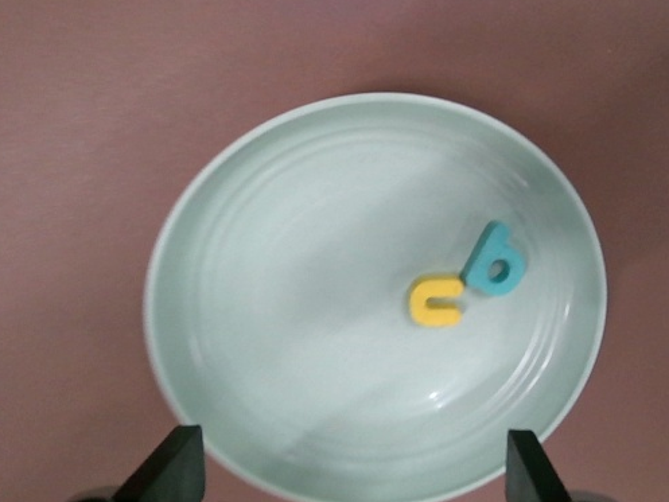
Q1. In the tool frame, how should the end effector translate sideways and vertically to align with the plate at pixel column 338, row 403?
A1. Move 1.6 centimetres left and 2.8 centimetres down.

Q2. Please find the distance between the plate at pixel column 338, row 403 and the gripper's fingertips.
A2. 10.1 centimetres from the fingertips.

